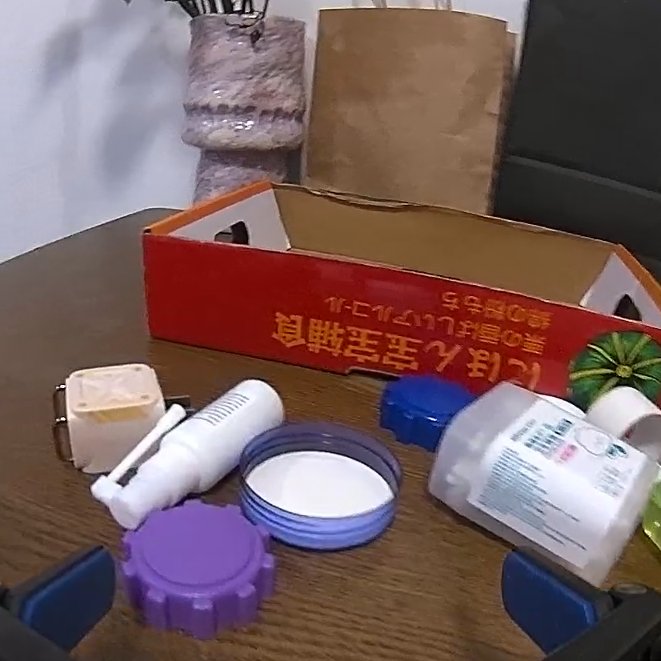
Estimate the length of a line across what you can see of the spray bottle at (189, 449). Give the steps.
Actual span ≈ 3.7 cm
Opposite edges: (163, 418), (218, 482)
Span in the image = sqrt((218 - 163)^2 + (482 - 418)^2) = 84 px
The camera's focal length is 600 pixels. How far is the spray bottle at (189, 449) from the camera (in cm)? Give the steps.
Distance = focal length * actual span / span in the image = 600 * 3.7 / 84 = 26.4 cm
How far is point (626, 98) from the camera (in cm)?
42.9
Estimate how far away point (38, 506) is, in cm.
23.3
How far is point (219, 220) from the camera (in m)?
0.436
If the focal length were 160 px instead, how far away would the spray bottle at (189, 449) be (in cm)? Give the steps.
Distance = focal length * actual span / span in the image = 160 * 3.7 / 84 = 7.0 cm
